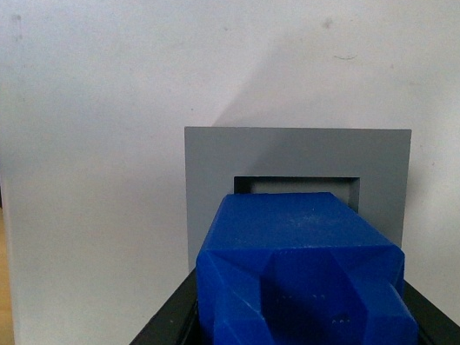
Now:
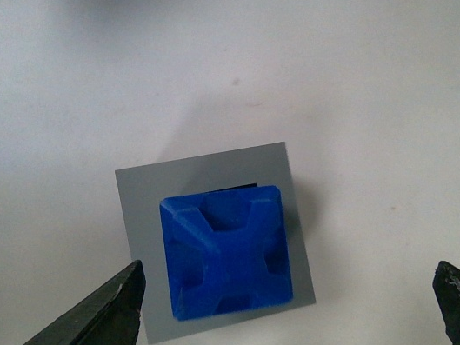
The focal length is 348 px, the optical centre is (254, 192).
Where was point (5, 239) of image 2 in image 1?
[43, 177]
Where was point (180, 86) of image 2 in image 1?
[256, 21]
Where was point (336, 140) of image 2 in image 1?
[440, 119]
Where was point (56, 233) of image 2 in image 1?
[96, 179]
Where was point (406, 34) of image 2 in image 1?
out of view
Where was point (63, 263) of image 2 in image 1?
[100, 213]
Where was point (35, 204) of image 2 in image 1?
[75, 144]
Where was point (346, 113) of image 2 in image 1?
out of view
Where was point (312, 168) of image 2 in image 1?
hidden
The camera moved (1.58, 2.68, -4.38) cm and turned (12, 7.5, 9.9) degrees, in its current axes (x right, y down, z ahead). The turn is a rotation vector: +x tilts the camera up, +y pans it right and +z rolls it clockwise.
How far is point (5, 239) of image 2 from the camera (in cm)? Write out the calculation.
Match in image 1: (43, 177)
Lens distortion: small
With the camera's turn undone = (43, 177) rotated by (-12, -7.5, -9.9) degrees = (-24, 298)
Parallax in y = 298 − 239 = 59 px
Pixels from centre = 298 − 192 = 106 px
Depth = (focal length × move down − pixels from centre × move ahead) ÷ parallax = (348 × 2.68 − 106 × (-4.38)) ÷ 59 = (932.64 − (-464.28)) ÷ 59 = 1396.92 ÷ 59 = 23.7 cm
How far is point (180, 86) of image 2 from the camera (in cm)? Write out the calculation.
Match in image 1: (256, 21)
Lens distortion: small
With the camera's turn undone = (256, 21) rotated by (-12, -7.5, -9.9) degrees = (190, 108)
Parallax in y = 108 − 86 = 22 px
Pixels from centre = 108 − 192 = -84 px
Depth = (focal length × move down − pixels from centre × move ahead) ÷ parallax = (348 × 2.68 − (-84) × (-4.38)) ÷ 22 = (932.64 − 367.92) ÷ 22 = 564.72 ÷ 22 = 25.7 cm
